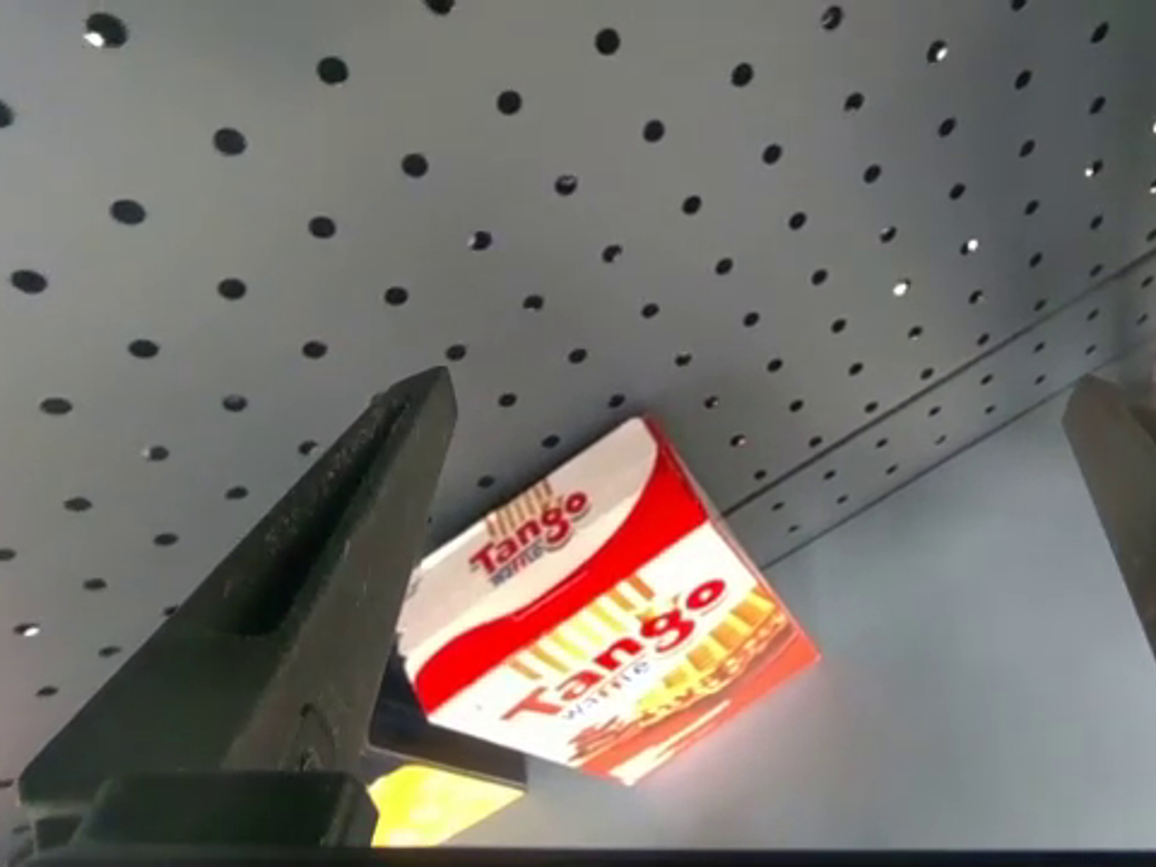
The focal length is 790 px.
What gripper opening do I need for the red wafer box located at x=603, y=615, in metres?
0.100 m

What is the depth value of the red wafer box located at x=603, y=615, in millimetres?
229 mm

